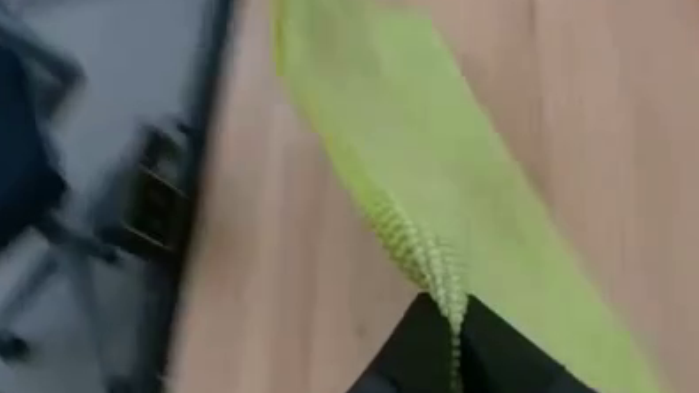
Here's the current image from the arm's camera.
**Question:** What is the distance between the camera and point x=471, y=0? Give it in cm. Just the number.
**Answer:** 40.1

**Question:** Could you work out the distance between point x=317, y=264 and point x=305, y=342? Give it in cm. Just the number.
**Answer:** 4.8

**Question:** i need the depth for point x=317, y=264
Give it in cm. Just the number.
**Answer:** 35.3

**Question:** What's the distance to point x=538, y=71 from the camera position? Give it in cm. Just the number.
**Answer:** 35.6

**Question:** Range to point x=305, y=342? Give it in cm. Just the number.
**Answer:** 33.3

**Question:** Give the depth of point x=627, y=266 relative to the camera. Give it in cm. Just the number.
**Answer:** 28.5

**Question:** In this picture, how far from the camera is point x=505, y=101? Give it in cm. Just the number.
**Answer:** 35.6

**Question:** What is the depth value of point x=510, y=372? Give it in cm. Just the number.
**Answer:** 7.2

